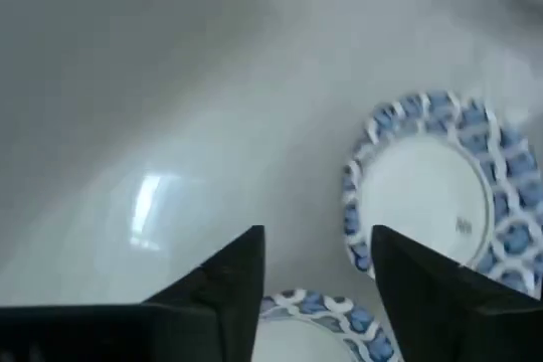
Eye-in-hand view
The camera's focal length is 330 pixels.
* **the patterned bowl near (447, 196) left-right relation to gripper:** right
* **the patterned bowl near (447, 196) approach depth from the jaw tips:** 6.9 in
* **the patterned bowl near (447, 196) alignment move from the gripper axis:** right 5.2 in, down 2.2 in
